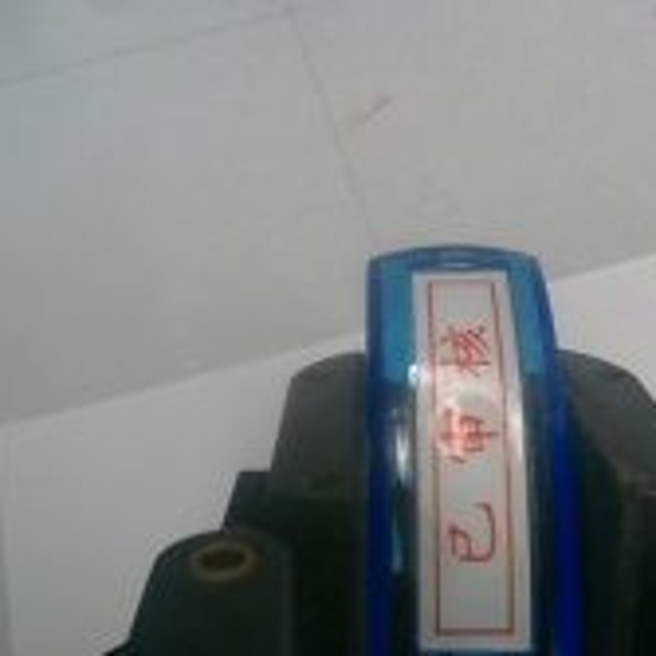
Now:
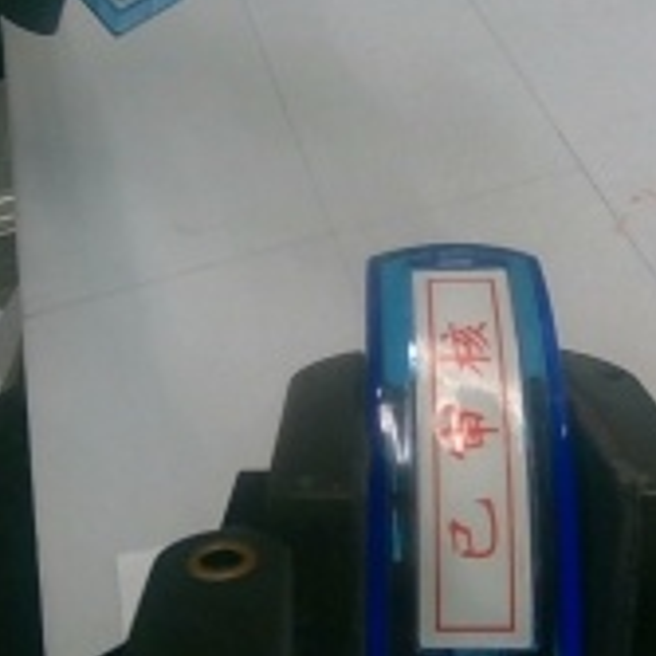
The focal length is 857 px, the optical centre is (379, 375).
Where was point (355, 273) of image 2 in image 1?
[318, 62]
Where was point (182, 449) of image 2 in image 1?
[90, 284]
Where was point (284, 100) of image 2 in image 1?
out of view
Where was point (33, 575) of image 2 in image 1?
out of view
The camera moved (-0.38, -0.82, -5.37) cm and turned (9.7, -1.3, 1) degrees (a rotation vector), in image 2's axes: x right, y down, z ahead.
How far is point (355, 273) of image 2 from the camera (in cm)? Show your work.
Match in image 1: (318, 62)
Lens distortion: small
Without the rotation = (318, 62) rotated by (-9.7, 1.3, -1) degrees = (336, 219)
Parallax in y = 219 − 273 = -54 px
Pixels from centre = 219 − 375 = -156 px
Depth = (focal length × move down − pixels from centre × move ahead) / parallax = (857 × (-0.82) − (-156) × (-5.37)) / (-54) = (-702.74 − 837.72) / (-54) = -1540.46 / (-54) = 28.5 cm
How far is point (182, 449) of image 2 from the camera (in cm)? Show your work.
Match in image 1: (90, 284)
Lens distortion: small
Without the rotation = (90, 284) rotated by (-9.7, 1.3, -1) degrees = (112, 434)
Parallax in x = 112 − 182 = -70 px
Pixels from centre = 112 − 379 = -267 px
Depth = (focal length × move right − pixels from centre × move ahead) / parallax = (857 × (-0.38) − (-267) × (-5.37)) / (-70) = (-325.66 − 1433.79) / (-70) = -1759.45 / (-70) = 25.1 cm
